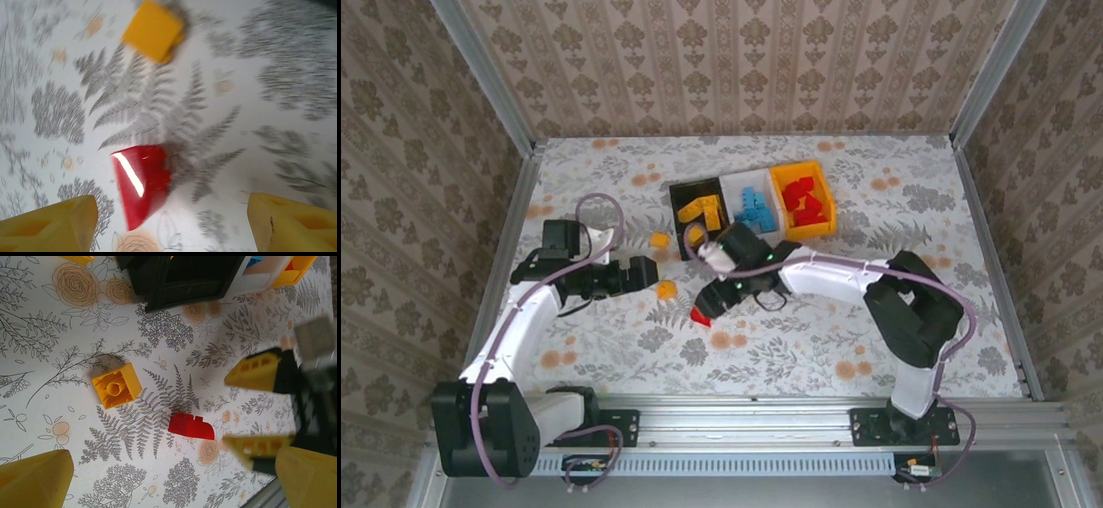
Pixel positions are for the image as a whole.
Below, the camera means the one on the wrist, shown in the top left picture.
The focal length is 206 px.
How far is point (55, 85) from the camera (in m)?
0.188
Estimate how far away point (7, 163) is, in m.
0.201
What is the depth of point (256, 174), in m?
0.128
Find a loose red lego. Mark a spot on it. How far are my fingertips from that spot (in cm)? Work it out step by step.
Where the fingertips would meet: pixel (172, 204), depth ≈ 9.3 cm
Loose red lego: pixel (142, 181), depth ≈ 11.8 cm
Forward = object depth - fingertip depth = 11.8 - 9.3 = 2.5 cm
Right of the fingertips ≈ -1.7 cm
Down from the fingertips ≈ -0.4 cm
Total distance = √(forward² + right² + down²) = √(2.5² + (-1.7)² + (-0.4)²) = 3.0 cm
